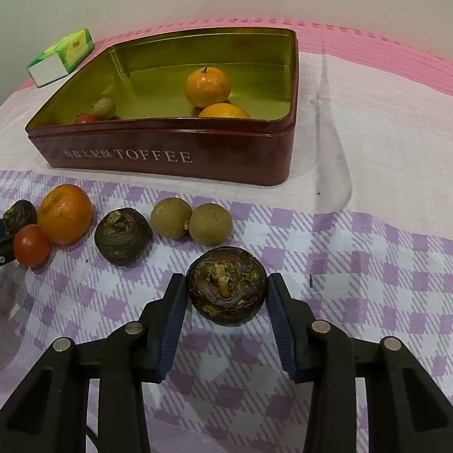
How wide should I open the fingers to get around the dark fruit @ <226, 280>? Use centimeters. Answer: 3.8
